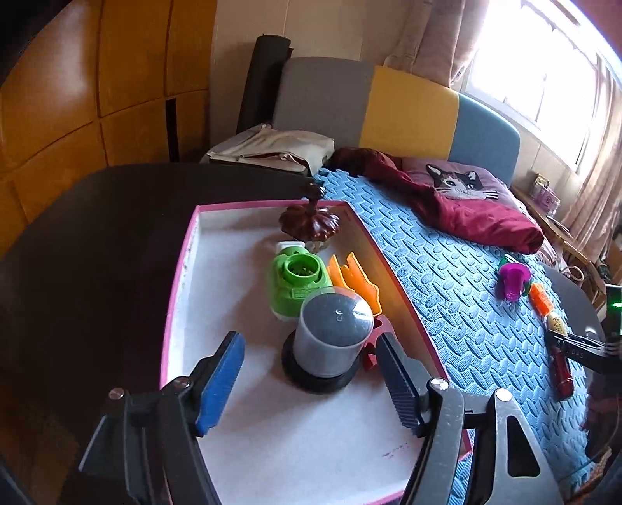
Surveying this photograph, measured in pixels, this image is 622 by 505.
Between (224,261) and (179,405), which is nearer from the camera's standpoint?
(179,405)

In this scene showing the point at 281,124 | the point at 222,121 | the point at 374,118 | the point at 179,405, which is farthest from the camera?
the point at 222,121

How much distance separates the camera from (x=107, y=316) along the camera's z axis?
182 mm

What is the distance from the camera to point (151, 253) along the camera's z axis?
25.3 centimetres

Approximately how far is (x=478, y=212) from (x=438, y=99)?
0.688 meters

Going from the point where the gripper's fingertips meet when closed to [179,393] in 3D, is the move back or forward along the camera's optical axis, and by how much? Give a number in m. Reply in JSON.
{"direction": "back", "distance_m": 0.065}

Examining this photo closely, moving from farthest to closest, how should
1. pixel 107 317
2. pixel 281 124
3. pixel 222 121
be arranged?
1. pixel 222 121
2. pixel 281 124
3. pixel 107 317

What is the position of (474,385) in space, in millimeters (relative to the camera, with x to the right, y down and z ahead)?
(155, 107, 164)

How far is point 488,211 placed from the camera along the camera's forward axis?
0.367 meters

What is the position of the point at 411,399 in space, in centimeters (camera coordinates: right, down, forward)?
(3.6, 4.5, 6.9)

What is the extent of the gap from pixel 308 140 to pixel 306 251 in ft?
1.839

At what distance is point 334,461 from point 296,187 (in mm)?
388

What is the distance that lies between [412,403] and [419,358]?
0.112 m

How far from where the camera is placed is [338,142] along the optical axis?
85.7cm

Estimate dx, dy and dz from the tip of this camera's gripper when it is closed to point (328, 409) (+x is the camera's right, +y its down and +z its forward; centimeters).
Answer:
(1.4, 6.1, 1.6)

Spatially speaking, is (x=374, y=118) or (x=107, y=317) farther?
(x=374, y=118)

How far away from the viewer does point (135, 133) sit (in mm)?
641

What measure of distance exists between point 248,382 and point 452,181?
0.822 metres

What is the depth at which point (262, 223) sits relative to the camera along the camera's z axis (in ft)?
0.914

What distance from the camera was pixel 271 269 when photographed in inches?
7.66

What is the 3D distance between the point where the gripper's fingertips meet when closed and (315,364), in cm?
2.2

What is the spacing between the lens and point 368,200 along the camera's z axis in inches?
14.79

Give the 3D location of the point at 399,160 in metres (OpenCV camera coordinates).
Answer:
(0.356, -0.435, 0.815)

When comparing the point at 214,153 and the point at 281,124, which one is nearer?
the point at 214,153

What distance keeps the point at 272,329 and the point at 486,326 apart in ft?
0.783

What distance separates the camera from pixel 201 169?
44.5 centimetres

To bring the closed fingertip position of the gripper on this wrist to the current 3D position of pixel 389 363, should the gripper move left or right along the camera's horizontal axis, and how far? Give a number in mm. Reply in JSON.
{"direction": "right", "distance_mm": 35}
